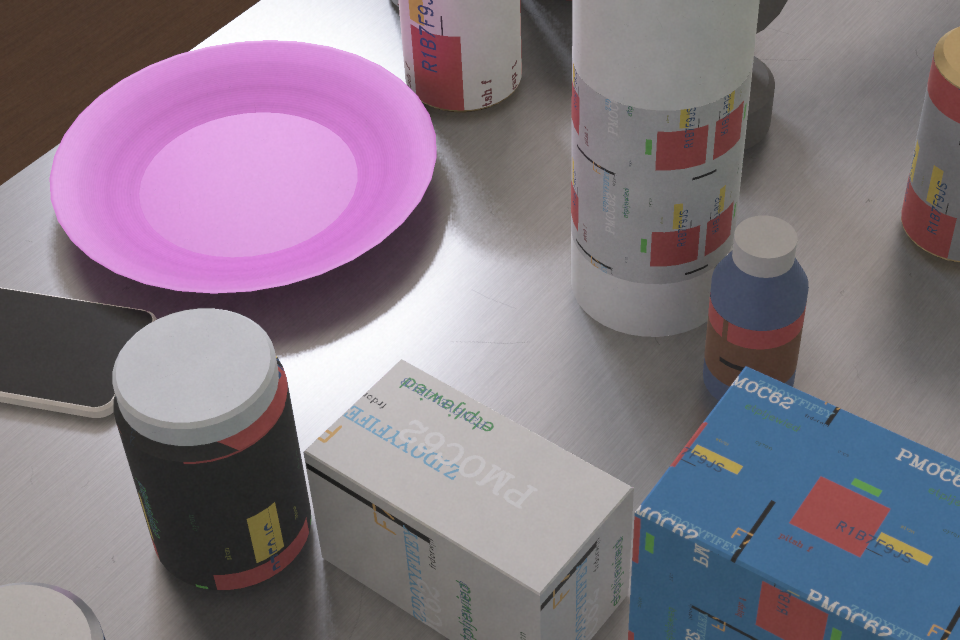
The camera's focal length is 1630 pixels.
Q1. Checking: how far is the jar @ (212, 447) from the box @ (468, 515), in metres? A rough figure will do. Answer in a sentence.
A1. The distance of the jar @ (212, 447) from the box @ (468, 515) is about 0.11 m.

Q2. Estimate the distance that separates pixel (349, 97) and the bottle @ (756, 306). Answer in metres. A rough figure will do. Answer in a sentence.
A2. In the real scene, pixel (349, 97) and the bottle @ (756, 306) are separated by 0.33 m, point to point.

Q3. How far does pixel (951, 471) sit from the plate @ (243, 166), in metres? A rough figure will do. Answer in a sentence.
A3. A string stretched from the plate @ (243, 166) to pixel (951, 471) would measure 0.64 m.

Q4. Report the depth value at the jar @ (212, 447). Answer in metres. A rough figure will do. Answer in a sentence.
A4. The jar @ (212, 447) appears at a camera distance of 0.70 m.

